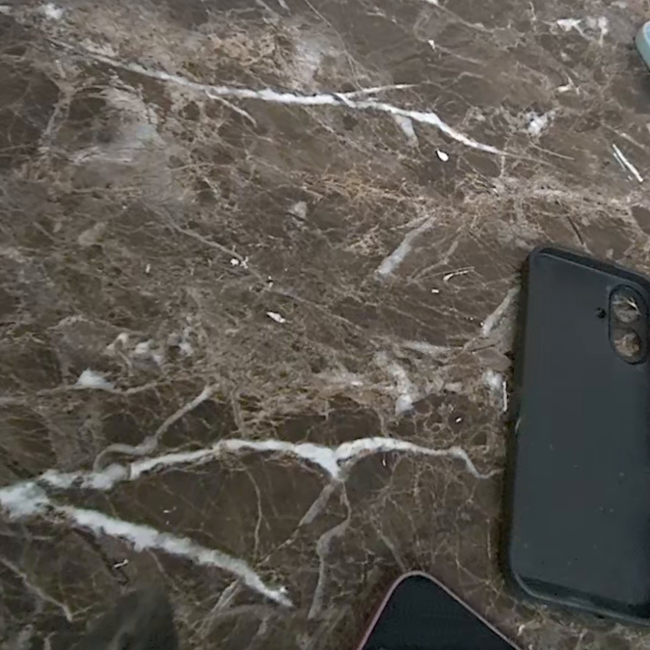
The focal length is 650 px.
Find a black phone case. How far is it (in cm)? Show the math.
Position in the image: (586, 467)
Opposite edges: (583, 609), (603, 263)
Size in pixels = √((603 − 583)² + (609 − 263)²) = 347 px
Physical size ≈ 14.9 cm
Depth = focal length × physical size / size in pixels = 650 × 14.9 / 347 = 27.9 cm
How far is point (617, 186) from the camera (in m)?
0.366
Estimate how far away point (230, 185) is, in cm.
28.3
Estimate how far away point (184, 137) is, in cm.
28.6
